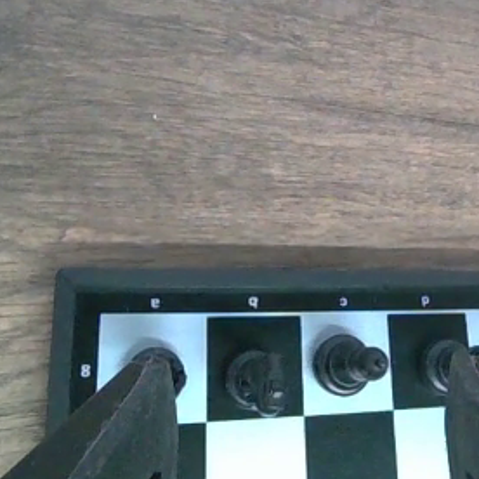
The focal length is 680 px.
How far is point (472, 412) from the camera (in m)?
0.080
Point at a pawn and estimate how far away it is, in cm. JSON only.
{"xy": [346, 363], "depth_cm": 21.5}
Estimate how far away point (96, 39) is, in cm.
25.0
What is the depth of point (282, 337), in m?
0.223
